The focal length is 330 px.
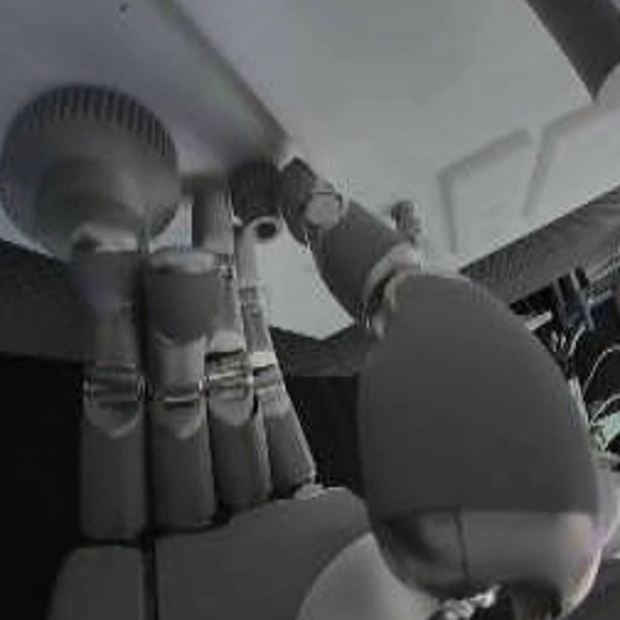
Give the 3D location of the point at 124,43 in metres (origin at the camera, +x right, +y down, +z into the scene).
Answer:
(-0.048, -0.054, 0.067)

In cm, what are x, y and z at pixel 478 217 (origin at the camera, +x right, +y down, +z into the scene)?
(11.2, -4.9, 20.1)

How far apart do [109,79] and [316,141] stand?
2.69 inches

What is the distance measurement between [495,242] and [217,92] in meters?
0.259

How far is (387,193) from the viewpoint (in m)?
0.159

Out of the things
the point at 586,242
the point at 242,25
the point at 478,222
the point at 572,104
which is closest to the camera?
the point at 242,25

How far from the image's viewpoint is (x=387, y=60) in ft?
0.277

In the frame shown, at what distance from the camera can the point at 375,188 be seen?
0.153m

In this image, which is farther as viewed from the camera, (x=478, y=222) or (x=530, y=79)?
(x=478, y=222)

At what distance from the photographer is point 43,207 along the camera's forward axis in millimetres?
78

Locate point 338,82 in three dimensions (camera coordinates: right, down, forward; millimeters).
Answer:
(8, -53, 88)

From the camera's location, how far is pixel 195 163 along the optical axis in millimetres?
112

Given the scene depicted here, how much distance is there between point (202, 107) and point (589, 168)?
256mm

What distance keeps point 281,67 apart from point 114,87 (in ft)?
0.156

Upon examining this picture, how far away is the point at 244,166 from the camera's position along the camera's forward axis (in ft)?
0.392

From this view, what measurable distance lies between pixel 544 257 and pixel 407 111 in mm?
403

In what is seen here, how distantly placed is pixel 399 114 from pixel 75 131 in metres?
0.105

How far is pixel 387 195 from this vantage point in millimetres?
162

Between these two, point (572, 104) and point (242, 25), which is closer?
point (242, 25)

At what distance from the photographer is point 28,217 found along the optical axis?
85mm

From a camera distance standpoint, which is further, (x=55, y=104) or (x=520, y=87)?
(x=520, y=87)

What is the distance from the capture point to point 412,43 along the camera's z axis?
80mm

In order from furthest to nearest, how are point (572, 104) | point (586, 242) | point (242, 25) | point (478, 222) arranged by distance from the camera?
point (586, 242), point (478, 222), point (572, 104), point (242, 25)
